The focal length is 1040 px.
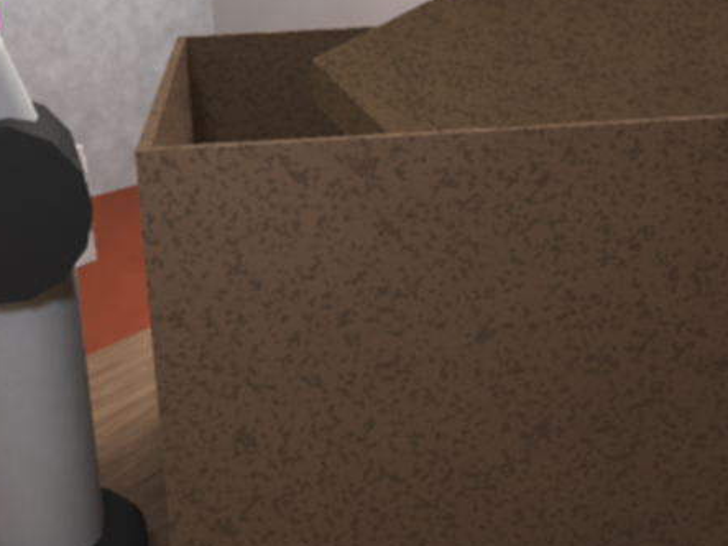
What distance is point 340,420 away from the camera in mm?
375

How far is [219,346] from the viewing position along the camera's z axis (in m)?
0.359

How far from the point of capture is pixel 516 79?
47.6 centimetres

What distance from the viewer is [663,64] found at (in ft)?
1.607

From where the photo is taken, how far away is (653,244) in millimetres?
366

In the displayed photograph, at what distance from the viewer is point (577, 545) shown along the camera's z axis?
0.405 meters

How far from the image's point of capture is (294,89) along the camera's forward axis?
2.056ft

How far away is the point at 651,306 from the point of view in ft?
1.229

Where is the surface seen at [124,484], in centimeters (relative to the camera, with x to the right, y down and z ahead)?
(-12.9, 11.3, 55.7)

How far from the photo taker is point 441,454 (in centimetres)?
38.5
